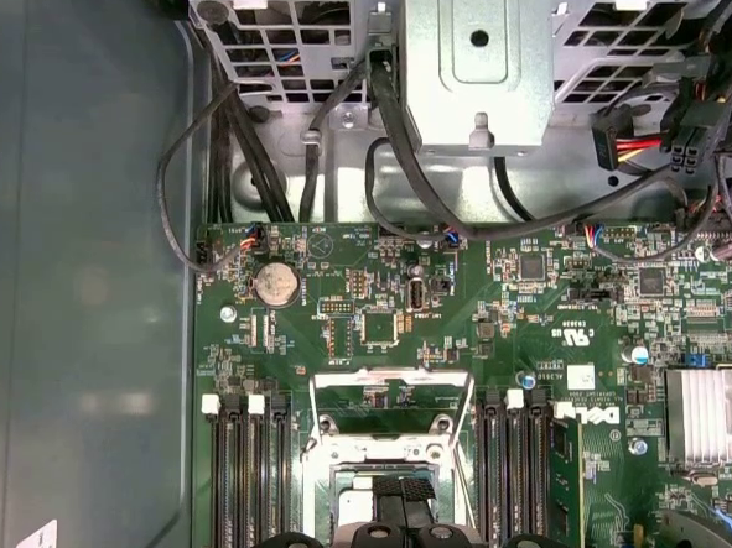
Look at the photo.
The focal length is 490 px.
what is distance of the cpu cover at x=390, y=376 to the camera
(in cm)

roughly 23.1cm

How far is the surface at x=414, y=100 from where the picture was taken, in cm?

roughly 16.0cm

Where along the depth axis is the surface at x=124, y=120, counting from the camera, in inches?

roughly 6.8in

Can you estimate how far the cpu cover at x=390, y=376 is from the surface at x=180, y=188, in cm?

roughly 13.1cm

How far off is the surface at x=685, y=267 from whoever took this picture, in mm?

roughly 239mm

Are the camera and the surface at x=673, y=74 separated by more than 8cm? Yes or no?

yes

